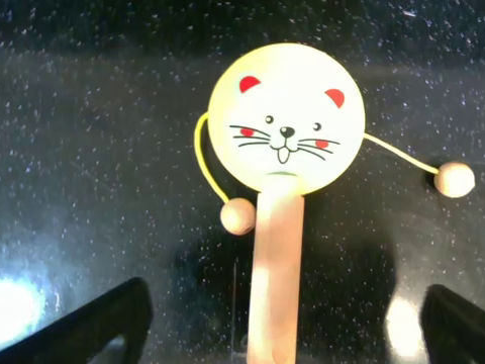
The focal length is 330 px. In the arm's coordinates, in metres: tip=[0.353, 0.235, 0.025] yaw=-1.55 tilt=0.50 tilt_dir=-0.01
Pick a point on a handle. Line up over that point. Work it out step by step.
Handle: pixel (272, 283)
Where the gripper would land: (287, 286)
Error right in the picture ≈ -0.005 m
Error up in the picture ≈ 0.001 m
Picture right, in the arm's axes = (cos(yaw), sin(yaw)) = (cos(-1.55), sin(-1.55)) = (0.021, -1.000)
Picture up, in the arm's axes = (-sin(yaw), cos(yaw)) = (1.000, 0.021)
Move = error right × picture right + error up × picture up = -0.005 × (0.021, -1.000) + 0.001 × (1.000, 0.021) = (0.001, 0.005) m
Goal = tip + move = (0.353, 0.235) + (0.001, 0.005) = (0.354, 0.240) m
Distance to move = √(0.001² + 0.005²) = 0.005 m
Lined up before moving (within 0.02 m)? 0.005 < 0.02, so yes
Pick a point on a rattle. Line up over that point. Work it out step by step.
Rattle: pixel (287, 119)
Where the gripper would land: (287, 286)
Error right in the picture ≈ -0.001 m
Error up in the picture ≈ 0.050 m
Picture right, in the arm's axes = (cos(yaw), sin(yaw)) = (cos(-1.55), sin(-1.55)) = (0.021, -1.000)
Picture up, in the arm's axes = (-sin(yaw), cos(yaw)) = (1.000, 0.021)
Move = error right × picture right + error up × picture up = -0.001 × (0.021, -1.000) + 0.050 × (1.000, 0.021) = (0.050, 0.002) m
Goal = tip + move = (0.353, 0.235) + (0.050, 0.002) = (0.403, 0.237) m
Distance to move = √(0.050² + 0.002²) = 0.050 m
Lined up before moving (within 0.02 m)? 0.050 ≥ 0.02, so no
